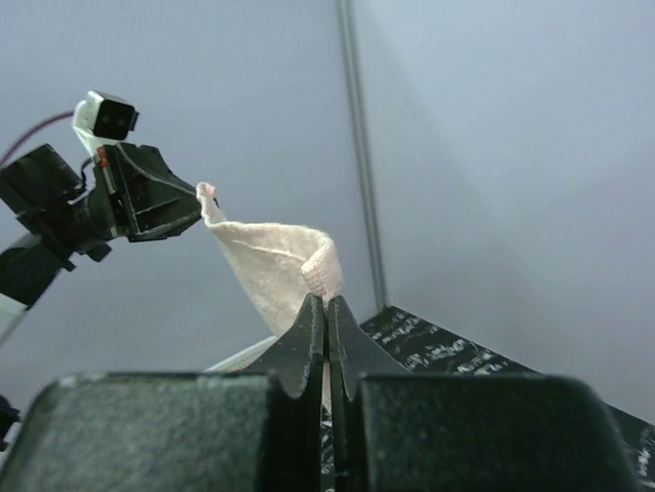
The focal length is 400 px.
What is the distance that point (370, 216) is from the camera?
115.0 centimetres

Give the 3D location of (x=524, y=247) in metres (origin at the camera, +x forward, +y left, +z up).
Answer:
(0.803, -0.396, -0.002)

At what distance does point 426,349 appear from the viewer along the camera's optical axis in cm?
101.4

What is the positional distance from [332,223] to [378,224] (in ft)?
0.485

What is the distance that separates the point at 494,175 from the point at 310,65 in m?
0.498

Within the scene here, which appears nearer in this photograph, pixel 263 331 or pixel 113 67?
pixel 113 67

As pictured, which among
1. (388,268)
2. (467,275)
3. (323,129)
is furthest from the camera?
(388,268)

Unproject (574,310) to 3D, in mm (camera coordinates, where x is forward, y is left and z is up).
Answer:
(764, -478, -125)

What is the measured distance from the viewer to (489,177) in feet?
2.664

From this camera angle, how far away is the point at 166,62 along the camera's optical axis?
0.790 meters

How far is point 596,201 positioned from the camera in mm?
661

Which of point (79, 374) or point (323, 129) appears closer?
point (79, 374)

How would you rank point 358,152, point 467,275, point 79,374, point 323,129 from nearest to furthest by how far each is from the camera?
point 79,374, point 467,275, point 323,129, point 358,152

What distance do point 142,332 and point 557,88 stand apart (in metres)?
0.929

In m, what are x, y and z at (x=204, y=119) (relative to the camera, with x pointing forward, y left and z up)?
(0.854, 0.260, 0.267)

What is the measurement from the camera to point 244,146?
0.915m

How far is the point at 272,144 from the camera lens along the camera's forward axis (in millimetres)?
951

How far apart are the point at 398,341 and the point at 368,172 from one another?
1.524 feet

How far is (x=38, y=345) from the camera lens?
0.769 m

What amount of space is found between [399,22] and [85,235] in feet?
2.478

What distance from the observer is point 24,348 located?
0.757 metres

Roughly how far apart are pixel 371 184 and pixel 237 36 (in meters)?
0.490

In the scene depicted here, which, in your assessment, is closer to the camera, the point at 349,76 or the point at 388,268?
the point at 349,76
